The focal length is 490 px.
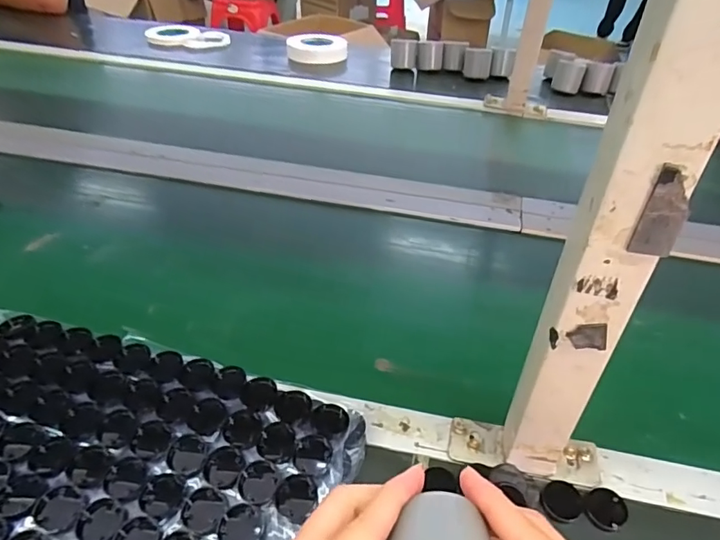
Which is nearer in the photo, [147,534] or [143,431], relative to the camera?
[147,534]

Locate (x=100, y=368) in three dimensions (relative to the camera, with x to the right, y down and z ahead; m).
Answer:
(-0.224, 0.086, 0.445)

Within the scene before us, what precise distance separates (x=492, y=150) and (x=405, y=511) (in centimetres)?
70.2

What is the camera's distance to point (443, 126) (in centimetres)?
96.9

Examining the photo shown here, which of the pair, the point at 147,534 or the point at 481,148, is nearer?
the point at 147,534

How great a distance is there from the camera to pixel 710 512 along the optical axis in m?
0.363

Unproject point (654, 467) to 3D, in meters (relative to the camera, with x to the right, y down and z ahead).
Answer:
(0.240, 0.161, 0.388)

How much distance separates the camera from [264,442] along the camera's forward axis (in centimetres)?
38.8

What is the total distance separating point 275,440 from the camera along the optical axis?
38.8 cm

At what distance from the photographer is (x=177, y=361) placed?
450 millimetres

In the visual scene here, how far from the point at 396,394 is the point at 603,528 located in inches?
7.88

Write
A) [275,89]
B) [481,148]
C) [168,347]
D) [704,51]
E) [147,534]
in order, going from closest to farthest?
[704,51]
[147,534]
[168,347]
[481,148]
[275,89]

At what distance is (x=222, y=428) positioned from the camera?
0.401m

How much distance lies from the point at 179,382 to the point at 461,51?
0.904 m

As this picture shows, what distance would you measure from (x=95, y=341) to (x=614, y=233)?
43.8 cm

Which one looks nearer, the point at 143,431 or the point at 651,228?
the point at 651,228

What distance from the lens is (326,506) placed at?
264 mm

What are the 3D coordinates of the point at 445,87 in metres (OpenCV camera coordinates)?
(0.185, -0.392, 1.048)

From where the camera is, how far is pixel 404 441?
1.353 ft

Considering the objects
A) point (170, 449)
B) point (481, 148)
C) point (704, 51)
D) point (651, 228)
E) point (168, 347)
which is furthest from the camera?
point (481, 148)

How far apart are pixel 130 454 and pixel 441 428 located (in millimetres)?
247

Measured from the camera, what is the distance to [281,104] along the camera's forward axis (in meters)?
1.078
